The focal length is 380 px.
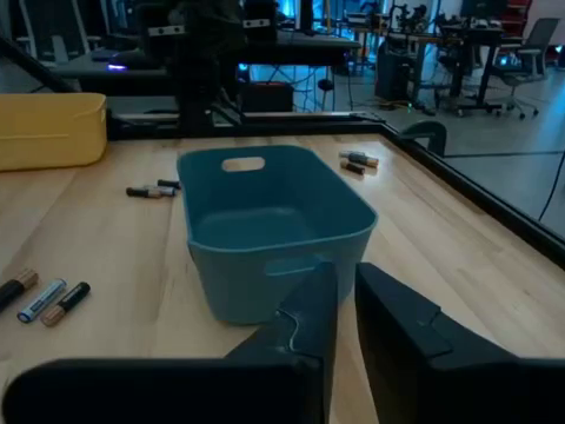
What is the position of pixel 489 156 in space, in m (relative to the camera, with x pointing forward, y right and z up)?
(3.171, 1.772, 0.479)

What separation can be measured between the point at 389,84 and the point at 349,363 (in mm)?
4810

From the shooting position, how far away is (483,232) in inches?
16.92

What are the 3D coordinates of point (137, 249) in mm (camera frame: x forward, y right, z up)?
(391, -144, -37)

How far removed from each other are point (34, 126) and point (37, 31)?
12.000 ft

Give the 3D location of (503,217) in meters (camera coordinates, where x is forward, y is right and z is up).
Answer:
(0.449, 0.269, -0.007)

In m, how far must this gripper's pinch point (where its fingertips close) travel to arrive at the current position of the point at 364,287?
0.01

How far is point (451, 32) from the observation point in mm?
4282

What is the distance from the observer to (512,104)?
4.47 meters

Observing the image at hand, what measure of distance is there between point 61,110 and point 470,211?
61.9 cm

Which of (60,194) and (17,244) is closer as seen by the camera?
(17,244)

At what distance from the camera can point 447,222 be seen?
0.45m

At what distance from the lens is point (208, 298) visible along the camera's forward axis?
27.2 centimetres

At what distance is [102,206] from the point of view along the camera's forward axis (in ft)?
1.54

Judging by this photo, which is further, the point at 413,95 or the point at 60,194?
the point at 413,95

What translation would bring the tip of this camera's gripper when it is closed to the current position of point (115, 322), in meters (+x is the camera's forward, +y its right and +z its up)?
(0.193, -0.145, -0.065)

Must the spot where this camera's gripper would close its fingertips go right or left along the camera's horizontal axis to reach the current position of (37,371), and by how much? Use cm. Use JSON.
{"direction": "left", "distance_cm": 4.1}

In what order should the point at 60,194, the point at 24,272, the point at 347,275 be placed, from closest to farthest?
1. the point at 347,275
2. the point at 24,272
3. the point at 60,194

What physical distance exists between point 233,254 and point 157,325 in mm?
107

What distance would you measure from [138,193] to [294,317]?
458mm

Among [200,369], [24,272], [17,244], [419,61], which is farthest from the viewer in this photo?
[419,61]

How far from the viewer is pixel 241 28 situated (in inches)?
19.25

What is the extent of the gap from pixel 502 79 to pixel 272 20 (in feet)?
16.16

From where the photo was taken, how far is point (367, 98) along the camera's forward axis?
4.71m

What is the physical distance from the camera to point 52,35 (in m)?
3.51

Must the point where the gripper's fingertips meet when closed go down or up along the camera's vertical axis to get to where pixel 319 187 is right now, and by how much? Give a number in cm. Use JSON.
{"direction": "up", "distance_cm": 4.4}

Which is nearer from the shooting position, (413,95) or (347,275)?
(347,275)
